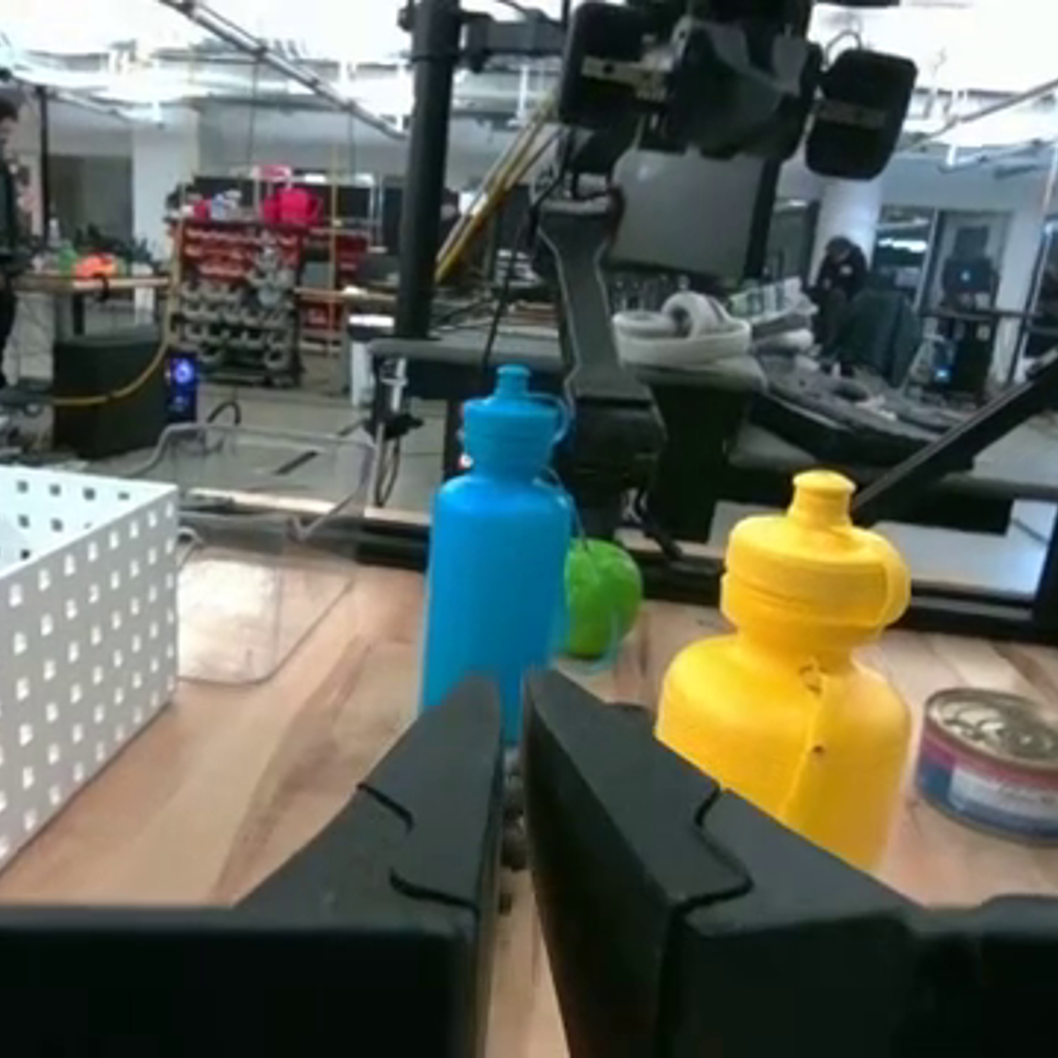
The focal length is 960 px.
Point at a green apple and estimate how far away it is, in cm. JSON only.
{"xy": [603, 571], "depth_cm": 61.6}
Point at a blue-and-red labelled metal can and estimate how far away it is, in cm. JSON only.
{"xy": [1015, 765], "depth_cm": 44.6}
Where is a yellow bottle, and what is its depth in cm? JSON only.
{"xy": [786, 721], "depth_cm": 26.2}
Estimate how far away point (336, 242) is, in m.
5.053
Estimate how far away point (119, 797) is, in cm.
43.8
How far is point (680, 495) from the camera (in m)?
1.083
